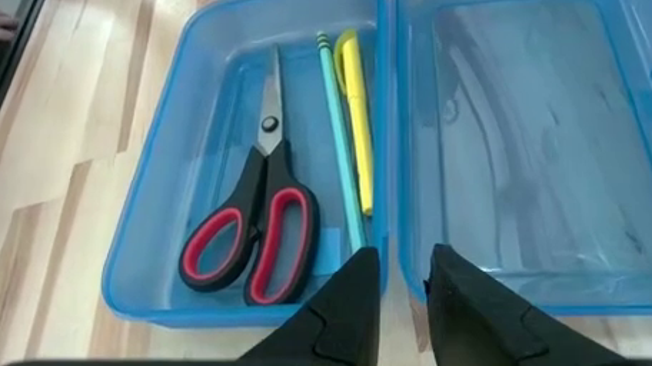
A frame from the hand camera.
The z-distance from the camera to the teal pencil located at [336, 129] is 266 millimetres.
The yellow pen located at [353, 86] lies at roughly 276 millimetres from the camera.
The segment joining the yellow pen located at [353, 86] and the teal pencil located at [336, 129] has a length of 30 millimetres.
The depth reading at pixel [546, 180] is 217 millimetres.
